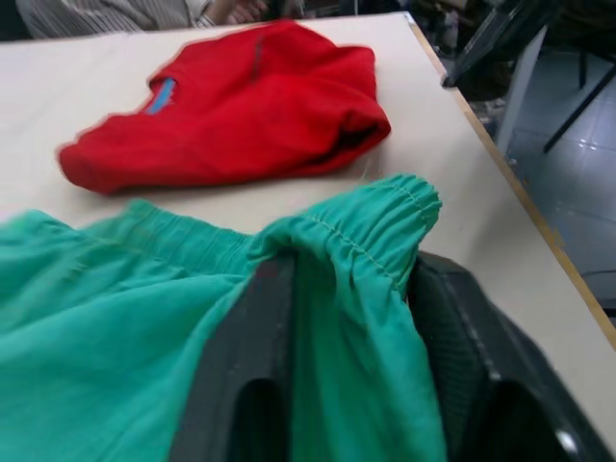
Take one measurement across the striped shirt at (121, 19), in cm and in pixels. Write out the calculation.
Physical size: about 38.4 cm
Edges: (23, 19), (209, 19)
Apparent size = 209 - 23 = 186 px
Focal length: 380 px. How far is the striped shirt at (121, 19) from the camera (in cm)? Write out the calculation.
Depth = focal length * physical size / apparent size = 380 * 38.4 / 186 = 78.5 cm
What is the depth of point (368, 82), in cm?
30.6
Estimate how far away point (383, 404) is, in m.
0.07
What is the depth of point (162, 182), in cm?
25.3
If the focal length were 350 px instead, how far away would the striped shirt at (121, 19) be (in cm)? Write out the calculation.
Depth = focal length * physical size / apparent size = 350 * 38.4 / 186 = 72.3 cm
